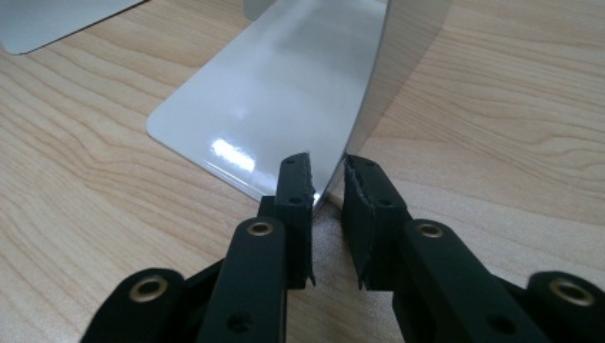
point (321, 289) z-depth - 3.9 in
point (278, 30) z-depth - 6.5 in
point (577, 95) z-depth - 5.5 in
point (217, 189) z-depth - 4.6 in
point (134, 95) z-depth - 5.7 in
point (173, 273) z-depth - 2.5 in
